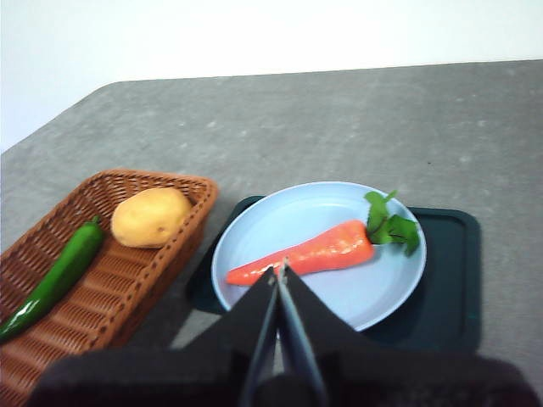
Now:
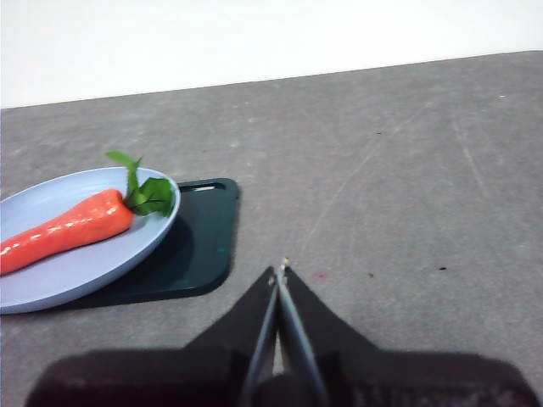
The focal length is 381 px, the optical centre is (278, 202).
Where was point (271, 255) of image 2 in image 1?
[528, 333]
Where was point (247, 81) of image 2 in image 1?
[471, 61]
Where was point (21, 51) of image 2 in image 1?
[244, 24]
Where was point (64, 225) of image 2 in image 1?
[315, 253]
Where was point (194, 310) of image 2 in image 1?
hidden
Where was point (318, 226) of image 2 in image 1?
out of view
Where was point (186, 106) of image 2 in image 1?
[400, 93]
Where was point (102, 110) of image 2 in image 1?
[312, 90]
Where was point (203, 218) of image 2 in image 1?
[441, 261]
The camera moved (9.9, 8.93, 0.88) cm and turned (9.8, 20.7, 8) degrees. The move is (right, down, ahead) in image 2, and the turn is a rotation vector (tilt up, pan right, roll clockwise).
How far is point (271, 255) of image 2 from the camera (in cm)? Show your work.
Match in image 1: (528, 333)
Lens distortion: small
Without the rotation = (528, 333) rotated by (-9.8, -20.7, -8) degrees = (390, 359)
Shift in x = 390 − 271 = 119 px
Pixels from centre = 390 − 278 = 112 px
Depth = (focal length × move right − pixels from centre × move ahead) ÷ shift = (381 × 9.9 − 112 × 0.88) ÷ 119 = (3771.9 − 98.56) ÷ 119 = 3673.34 ÷ 119 = 30.9 cm
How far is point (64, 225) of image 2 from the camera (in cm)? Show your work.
Match in image 1: (315, 253)
Lens distortion: small
Without the rotation = (315, 253) rotated by (-9.8, -20.7, -8) degrees = (186, 328)
Shift in x = 186 − 64 = 122 px
Pixels from centre = 186 − 278 = -92 px
Depth = (focal length × move right − pixels from centre × move ahead) ÷ shift = (381 × 9.9 − (-92) × 0.88) ÷ 122 = (3771.9 − (-80.96)) ÷ 122 = 3852.86 ÷ 122 = 31.6 cm
